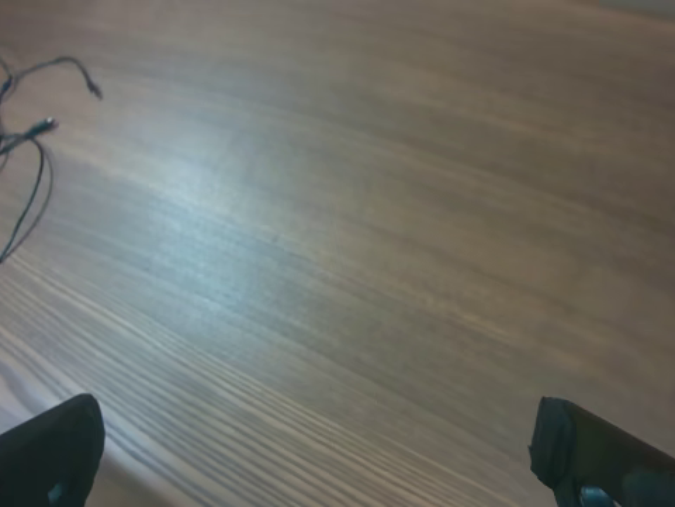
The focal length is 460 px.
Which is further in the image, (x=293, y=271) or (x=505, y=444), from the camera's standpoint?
(x=293, y=271)

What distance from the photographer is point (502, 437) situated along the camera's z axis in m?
0.382

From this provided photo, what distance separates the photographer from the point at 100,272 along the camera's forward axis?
48.6 centimetres

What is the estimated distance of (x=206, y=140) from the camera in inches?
20.42

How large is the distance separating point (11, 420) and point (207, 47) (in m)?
0.473

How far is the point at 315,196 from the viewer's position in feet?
1.562

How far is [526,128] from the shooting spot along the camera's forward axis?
46.5 cm

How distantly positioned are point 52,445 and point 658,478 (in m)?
0.094

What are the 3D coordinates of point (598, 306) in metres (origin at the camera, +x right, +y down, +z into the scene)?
(0.228, 0.046, 0.403)

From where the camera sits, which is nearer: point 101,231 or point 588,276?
point 588,276

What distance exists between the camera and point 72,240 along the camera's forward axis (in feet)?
1.653

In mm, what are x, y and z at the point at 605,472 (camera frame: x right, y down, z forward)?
(44, 36, 75)

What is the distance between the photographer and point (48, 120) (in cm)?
56.1

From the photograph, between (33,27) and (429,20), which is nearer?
(429,20)

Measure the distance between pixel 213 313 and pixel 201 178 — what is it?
155 millimetres

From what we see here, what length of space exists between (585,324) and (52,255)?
1.799 ft

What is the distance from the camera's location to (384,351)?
0.417 meters

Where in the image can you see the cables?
(2,141)
